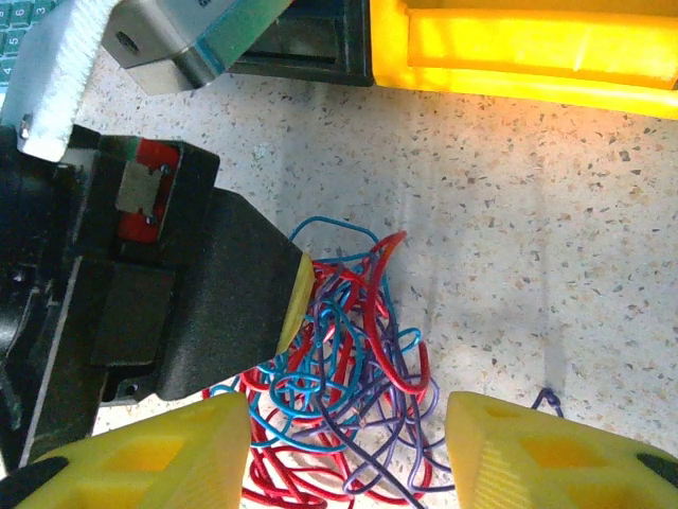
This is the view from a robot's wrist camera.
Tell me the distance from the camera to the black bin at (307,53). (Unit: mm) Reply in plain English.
Close to 178 millimeters.

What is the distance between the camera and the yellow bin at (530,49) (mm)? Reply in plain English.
Depth: 142 millimeters.

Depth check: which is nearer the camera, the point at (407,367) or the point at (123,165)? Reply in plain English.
The point at (123,165) is nearer the lens.

